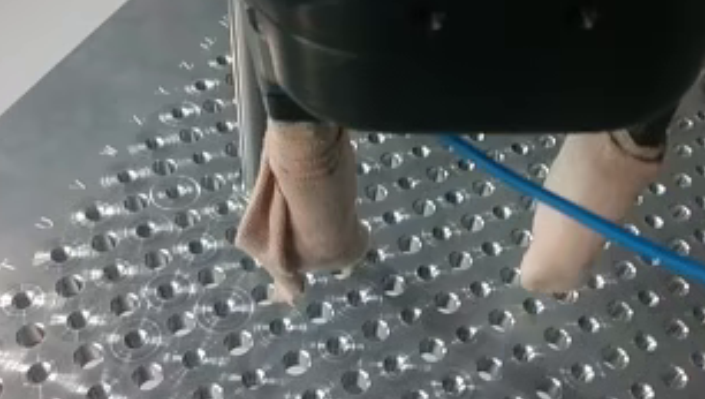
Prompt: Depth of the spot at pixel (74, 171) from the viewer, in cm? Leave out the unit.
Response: 27.7

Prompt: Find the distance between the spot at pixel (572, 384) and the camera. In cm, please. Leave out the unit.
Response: 22.7

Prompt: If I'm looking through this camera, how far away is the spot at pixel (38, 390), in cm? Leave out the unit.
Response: 21.8

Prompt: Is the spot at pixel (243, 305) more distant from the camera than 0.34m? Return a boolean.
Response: false

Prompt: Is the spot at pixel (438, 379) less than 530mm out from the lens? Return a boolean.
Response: true

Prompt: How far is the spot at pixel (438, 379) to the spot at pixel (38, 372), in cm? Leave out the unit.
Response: 12.3

